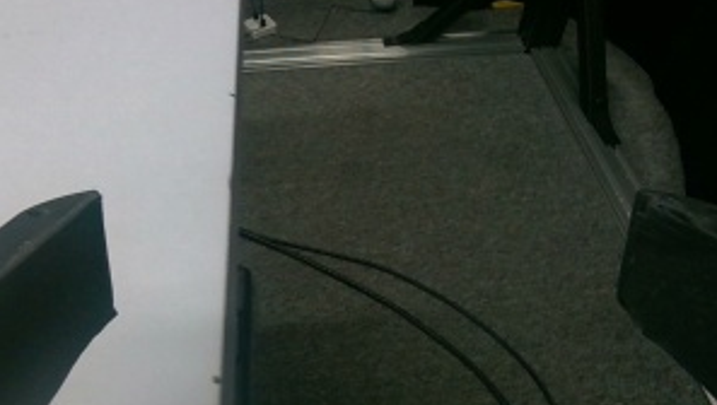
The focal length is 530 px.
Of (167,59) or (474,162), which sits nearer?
(167,59)

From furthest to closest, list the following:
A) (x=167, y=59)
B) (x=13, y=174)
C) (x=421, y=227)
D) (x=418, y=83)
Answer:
(x=418, y=83) → (x=421, y=227) → (x=167, y=59) → (x=13, y=174)

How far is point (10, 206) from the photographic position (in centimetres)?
18.4

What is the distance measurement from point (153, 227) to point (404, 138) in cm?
94.9

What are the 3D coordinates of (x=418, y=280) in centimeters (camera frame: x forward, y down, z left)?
(88.7, 12.9, -9.8)

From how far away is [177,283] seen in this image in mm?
165

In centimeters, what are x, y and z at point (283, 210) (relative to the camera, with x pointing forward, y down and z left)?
(97.2, 1.5, 14.0)

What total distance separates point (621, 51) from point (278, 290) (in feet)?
3.090

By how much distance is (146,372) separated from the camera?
14.7cm

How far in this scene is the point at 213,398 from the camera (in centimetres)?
14.3

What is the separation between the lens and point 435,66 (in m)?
1.271

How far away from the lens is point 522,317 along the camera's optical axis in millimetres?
854

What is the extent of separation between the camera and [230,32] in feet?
0.858

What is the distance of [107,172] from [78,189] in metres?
0.012

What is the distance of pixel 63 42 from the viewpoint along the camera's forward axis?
0.837 feet

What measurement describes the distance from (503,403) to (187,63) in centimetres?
67.7

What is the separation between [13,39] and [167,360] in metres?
0.213

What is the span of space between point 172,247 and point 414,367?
2.207 feet

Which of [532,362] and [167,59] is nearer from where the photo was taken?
[167,59]

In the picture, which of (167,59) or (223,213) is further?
(167,59)

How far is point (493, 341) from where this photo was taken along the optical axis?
2.700ft

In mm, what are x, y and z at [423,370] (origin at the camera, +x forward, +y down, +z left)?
(791, 244, -93)

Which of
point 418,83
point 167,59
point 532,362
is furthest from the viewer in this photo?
point 418,83
